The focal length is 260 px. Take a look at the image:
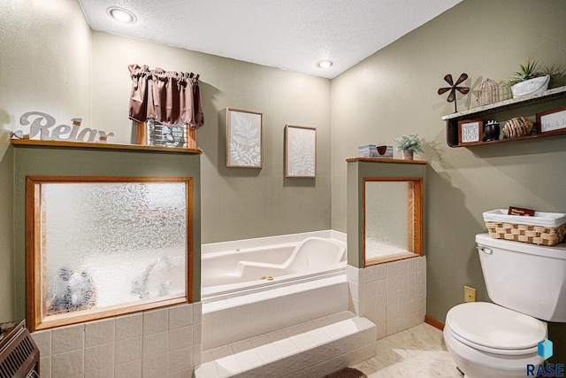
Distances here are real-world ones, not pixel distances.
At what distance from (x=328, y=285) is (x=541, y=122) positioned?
1.74m

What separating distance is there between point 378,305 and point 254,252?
1.35m

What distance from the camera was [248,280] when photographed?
8.63ft

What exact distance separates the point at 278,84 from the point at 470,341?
289 cm

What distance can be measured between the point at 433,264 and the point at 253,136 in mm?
2192

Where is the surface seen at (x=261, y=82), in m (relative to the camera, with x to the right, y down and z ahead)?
(-0.25, -1.24, 3.01)

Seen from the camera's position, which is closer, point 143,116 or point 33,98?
point 33,98

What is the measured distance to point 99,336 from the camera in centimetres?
131

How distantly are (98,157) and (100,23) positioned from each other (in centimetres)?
173

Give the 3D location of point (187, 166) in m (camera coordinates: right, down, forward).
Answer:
(-0.55, -0.13, 1.49)

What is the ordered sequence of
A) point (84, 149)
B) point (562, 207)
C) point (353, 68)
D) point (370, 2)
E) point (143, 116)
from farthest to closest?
point (353, 68) > point (143, 116) > point (370, 2) > point (562, 207) > point (84, 149)

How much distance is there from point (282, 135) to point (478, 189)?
1997mm

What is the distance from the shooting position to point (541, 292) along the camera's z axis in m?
1.42

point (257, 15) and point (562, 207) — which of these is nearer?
point (562, 207)

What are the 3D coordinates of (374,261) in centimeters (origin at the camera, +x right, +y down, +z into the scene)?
(75, 59, 211)

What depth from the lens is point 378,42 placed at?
259 cm

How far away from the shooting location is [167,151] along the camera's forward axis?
1435 millimetres

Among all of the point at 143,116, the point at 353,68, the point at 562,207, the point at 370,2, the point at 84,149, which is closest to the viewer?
the point at 84,149

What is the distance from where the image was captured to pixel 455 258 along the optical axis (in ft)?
6.93

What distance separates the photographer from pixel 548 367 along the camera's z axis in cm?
154

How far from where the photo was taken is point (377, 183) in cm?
214

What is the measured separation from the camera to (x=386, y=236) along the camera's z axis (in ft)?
7.43

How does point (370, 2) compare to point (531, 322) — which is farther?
point (370, 2)
